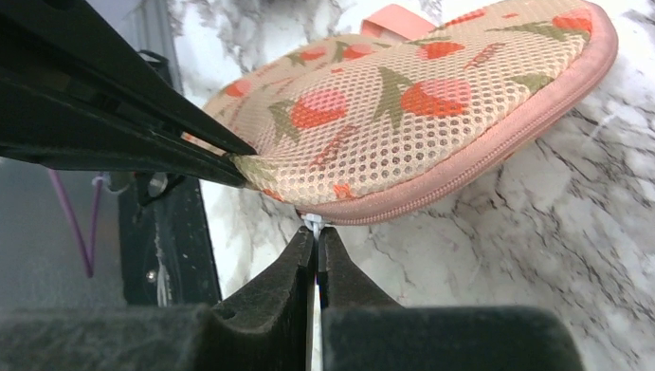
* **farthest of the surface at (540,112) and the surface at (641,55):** The surface at (641,55)
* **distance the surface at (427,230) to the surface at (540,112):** 16.5 cm
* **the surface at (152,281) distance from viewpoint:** 40.6 cm
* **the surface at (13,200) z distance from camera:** 67.9 cm
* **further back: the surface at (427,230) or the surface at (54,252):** The surface at (54,252)
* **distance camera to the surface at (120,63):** 11.5 cm
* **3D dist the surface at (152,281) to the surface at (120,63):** 33.8 cm
